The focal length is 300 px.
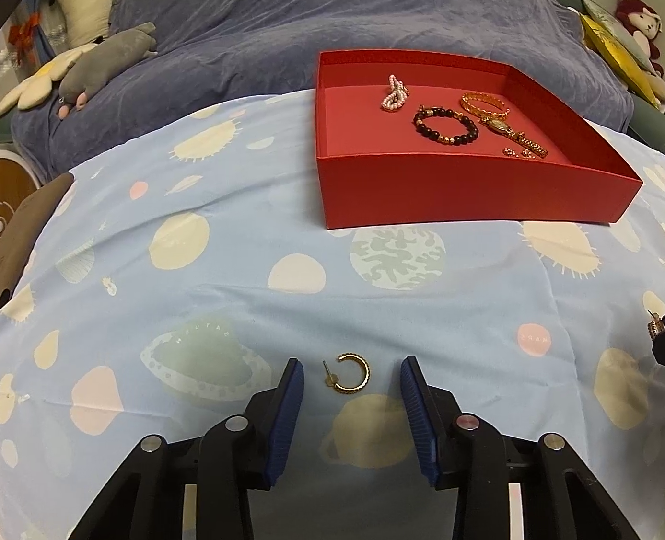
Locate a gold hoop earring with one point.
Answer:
(350, 373)

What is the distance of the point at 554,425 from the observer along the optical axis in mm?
94

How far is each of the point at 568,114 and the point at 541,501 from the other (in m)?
0.311

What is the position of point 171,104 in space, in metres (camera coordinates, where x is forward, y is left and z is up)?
(0.612, 0.430, 0.442)

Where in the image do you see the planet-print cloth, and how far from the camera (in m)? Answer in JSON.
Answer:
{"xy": [238, 279], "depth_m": 0.153}

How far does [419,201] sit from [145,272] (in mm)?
170

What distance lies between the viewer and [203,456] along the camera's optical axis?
6.0 centimetres

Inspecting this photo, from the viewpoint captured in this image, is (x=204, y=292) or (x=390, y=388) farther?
(x=204, y=292)

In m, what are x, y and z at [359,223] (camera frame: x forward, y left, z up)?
(0.167, -0.015, 0.026)

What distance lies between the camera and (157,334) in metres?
0.136

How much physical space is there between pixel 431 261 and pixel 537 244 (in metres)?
0.077

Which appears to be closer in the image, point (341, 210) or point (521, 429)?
point (521, 429)

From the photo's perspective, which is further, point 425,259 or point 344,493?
point 425,259

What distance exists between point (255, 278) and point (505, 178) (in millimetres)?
145

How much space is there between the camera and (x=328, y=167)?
5.34 inches

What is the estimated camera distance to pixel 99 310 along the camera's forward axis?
0.149 m

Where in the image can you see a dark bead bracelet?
(445, 125)

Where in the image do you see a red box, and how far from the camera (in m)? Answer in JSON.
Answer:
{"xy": [449, 197], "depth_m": 0.150}

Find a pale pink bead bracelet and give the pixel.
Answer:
(394, 94)

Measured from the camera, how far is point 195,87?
0.598 metres

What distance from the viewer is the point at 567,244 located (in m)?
0.153

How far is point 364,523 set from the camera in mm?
82

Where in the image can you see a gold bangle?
(485, 106)
